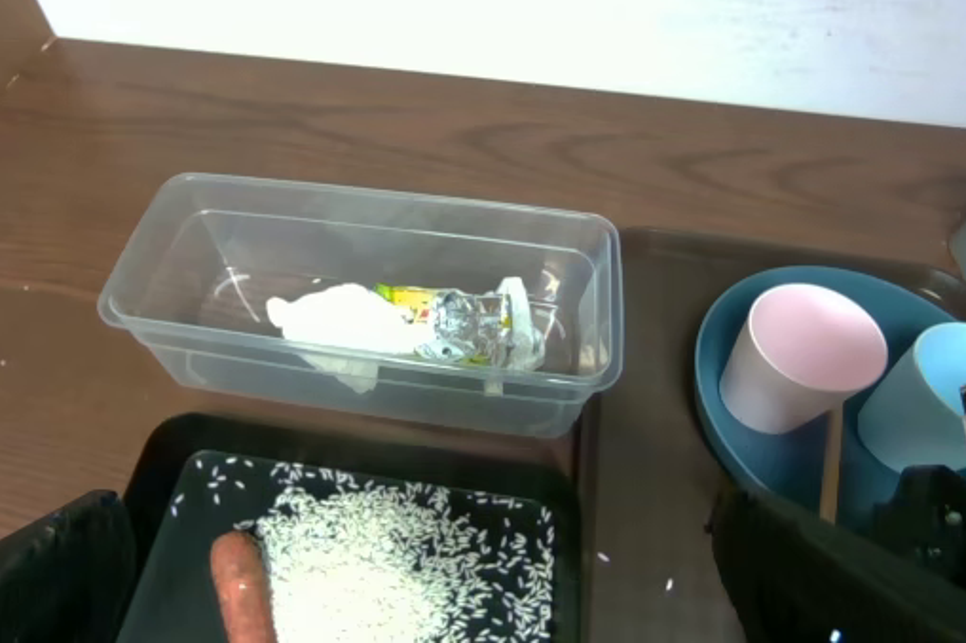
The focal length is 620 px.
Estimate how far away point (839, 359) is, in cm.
35.9
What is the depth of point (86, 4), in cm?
69.2
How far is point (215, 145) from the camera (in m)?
0.608
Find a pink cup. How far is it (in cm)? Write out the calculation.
Position in the image: (807, 357)
Edge pixels: (760, 297), (828, 408)
Size in pixels = √((828 − 760)² + (408 − 297)²) = 130 px
Real size ≈ 7.4 cm
Distance = focal length × real size / size in pixels = 620 × 7.4 / 130 = 35.3 cm
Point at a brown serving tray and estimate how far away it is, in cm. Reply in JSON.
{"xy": [651, 475], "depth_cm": 40.3}
